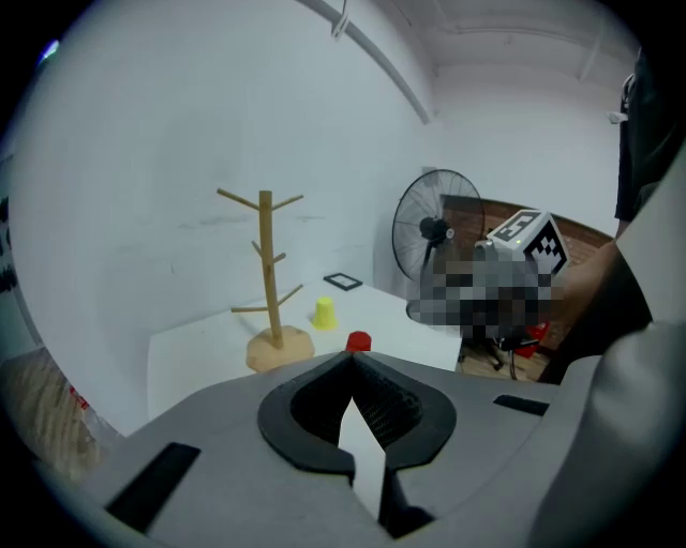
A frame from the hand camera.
i need the depth for the mug tree near <268, 288>

Approx. 29 centimeters

The spot at <433, 245>: how much farther than the spot at <281, 362>?

Approx. 76 centimeters

Determine the distance from the spot at <399, 255> to the mug tree near <268, 288>.

Approx. 85 centimeters

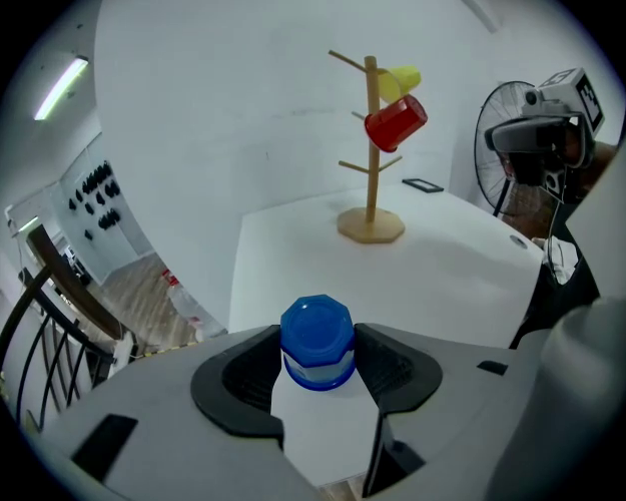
i need the depth for the blue cup near <318, 342>

Approx. 8 centimeters

The spot at <270, 123>: how much farther than the red cup near <396, 123>?

Approx. 21 centimeters

Determine the distance from the spot at <333, 219> to the blue cup near <318, 342>.

Approx. 34 centimeters

